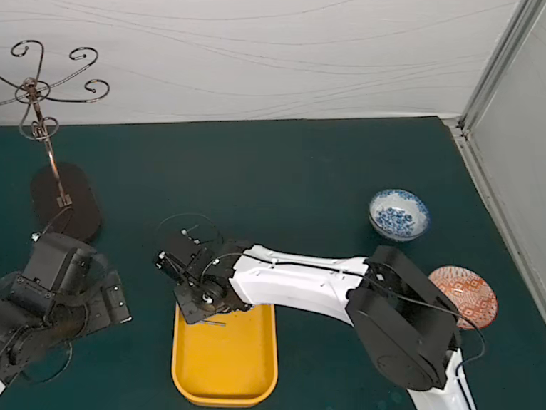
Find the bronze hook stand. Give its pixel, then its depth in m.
(66, 202), 1.072 m
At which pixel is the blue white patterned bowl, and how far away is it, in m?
(400, 215), 1.059 m
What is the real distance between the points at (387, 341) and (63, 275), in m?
0.337
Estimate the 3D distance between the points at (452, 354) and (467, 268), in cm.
42.0
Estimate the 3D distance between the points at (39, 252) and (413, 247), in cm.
74.7
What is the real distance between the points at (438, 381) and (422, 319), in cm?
6.1
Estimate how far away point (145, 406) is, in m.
0.833
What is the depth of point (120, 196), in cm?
107.3
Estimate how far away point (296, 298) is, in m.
0.605
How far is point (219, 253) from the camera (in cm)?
71.3
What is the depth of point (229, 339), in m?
0.908
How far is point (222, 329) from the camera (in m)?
0.909
